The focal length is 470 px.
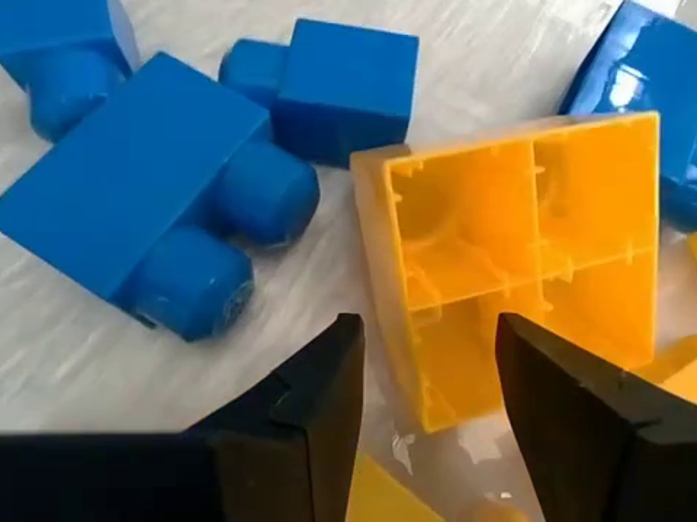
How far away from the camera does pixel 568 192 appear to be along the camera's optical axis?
12.2 centimetres

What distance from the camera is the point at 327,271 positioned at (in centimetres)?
14.5

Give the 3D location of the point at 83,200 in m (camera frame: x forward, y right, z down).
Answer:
(0.115, -0.062, -0.014)

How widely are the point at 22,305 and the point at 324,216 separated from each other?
0.089 m

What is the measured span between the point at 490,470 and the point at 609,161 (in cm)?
8.6

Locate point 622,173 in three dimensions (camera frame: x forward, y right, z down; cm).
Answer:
(10.8, 6.6, -2.1)

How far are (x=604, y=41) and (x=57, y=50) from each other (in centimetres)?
16.3

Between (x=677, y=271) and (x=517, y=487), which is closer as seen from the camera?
(x=517, y=487)

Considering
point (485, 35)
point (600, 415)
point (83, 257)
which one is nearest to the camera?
point (600, 415)

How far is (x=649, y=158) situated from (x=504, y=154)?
0.109 ft

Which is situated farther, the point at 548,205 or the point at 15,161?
the point at 15,161

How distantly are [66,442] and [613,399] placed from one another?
0.210 feet

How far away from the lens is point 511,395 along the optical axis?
94mm

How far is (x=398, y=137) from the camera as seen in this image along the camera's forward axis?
0.459 ft

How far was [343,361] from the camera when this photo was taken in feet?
0.262

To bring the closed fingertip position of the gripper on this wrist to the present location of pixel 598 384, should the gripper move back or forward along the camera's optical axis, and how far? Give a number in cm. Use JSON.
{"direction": "back", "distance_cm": 4.1}

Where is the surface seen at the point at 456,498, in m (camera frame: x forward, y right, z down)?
(0.122, 0.029, 0.063)

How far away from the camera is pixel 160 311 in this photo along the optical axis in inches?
4.52

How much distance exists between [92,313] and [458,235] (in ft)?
0.346

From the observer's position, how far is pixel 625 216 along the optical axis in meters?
0.111

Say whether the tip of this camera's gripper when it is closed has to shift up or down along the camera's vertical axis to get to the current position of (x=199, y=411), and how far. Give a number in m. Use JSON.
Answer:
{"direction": "down", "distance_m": 0.021}

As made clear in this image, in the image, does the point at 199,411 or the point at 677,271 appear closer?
the point at 199,411

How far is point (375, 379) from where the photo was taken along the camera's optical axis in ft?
0.437

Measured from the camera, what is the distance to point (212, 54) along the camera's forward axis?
0.175 meters

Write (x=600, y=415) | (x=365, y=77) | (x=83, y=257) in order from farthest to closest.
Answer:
(x=365, y=77) > (x=83, y=257) > (x=600, y=415)

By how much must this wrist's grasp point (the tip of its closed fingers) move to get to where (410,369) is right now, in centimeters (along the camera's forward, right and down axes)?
(0.2, -0.4, 0.7)

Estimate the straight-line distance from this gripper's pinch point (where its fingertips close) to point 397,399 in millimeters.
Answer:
31
